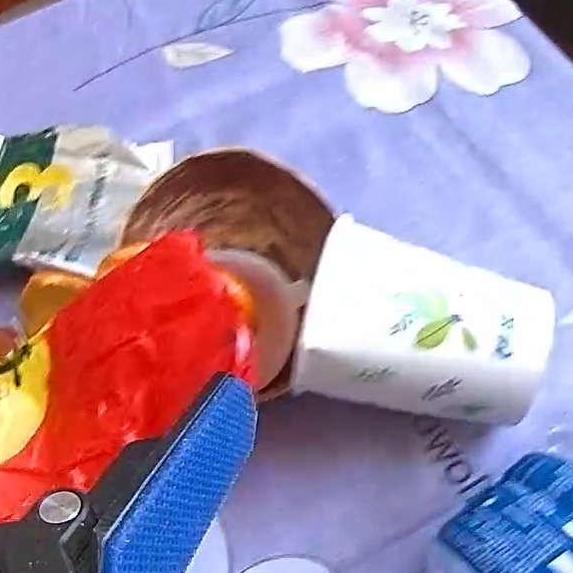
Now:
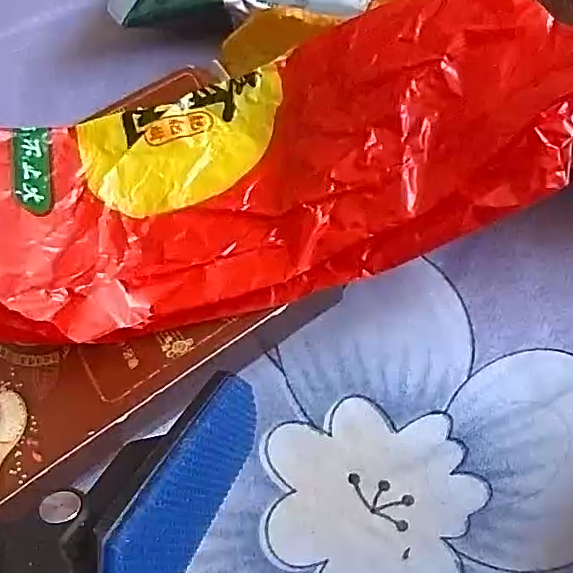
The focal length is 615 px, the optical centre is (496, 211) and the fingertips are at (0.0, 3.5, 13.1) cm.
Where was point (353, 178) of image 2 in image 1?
[93, 444]
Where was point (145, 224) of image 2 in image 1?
out of view
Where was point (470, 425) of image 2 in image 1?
out of view
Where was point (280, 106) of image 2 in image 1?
[49, 374]
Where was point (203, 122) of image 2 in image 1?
[1, 390]
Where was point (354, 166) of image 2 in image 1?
[93, 433]
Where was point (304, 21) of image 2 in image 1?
[61, 287]
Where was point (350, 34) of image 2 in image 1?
[86, 307]
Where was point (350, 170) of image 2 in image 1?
[91, 437]
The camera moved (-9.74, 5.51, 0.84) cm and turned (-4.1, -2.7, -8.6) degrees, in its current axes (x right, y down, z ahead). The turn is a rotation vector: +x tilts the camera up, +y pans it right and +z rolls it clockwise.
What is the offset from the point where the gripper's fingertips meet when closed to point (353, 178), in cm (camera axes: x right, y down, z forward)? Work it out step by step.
Match in image 1: (93, 444)
Lens distortion: too large to triangulate
Depth by eye ~ 16.5 cm
Right of the camera = (x - centre x) * depth / focal length = (353 - 496) * 16.5 / 615 = -3.8 cm
Down from the camera = (y - centre y) * depth / focal length = (178 - 211) * 16.5 / 615 = -0.9 cm
Offset = (right, down, depth) - fingertips = (-3.8, -0.9, 16.5) - (0.0, 3.5, 13.1) = (-3.8, -4.4, 3.4) cm
Between the fingers? no
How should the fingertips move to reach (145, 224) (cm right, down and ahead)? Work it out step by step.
Match in image 1: out of view, so can't triangulate
Depth by eye ~ 15.4 cm
Right of the camera ~ -10.0 cm
Down from the camera ~ 0.4 cm
Offset = (right, down, depth) - fingertips = (-10.0, 0.4, 15.4) - (0.0, 3.5, 13.1) = (-10.0, -3.1, 2.3) cm
Between the fingers? no
